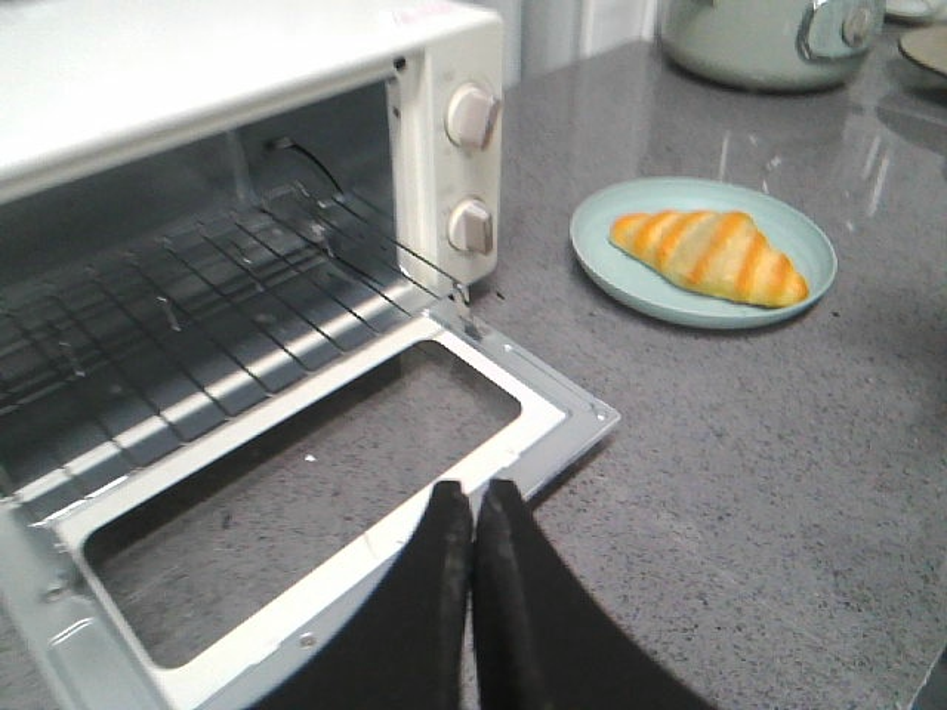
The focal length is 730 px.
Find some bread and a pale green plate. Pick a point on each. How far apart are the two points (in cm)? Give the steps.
Bread: pixel (708, 252), depth ≈ 53.7 cm
Pale green plate: pixel (623, 277), depth ≈ 56.8 cm
Offset across the image ≈ 5.8 cm
Depth offset = 56.8 − 53.7 = 3.1 cm
Straight-line distance = √(offset across the image² + depth offset²) = √(5.8² + 3.1²) = 6.6 cm
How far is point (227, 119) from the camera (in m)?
0.328
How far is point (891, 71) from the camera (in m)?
0.921
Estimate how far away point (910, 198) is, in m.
0.671
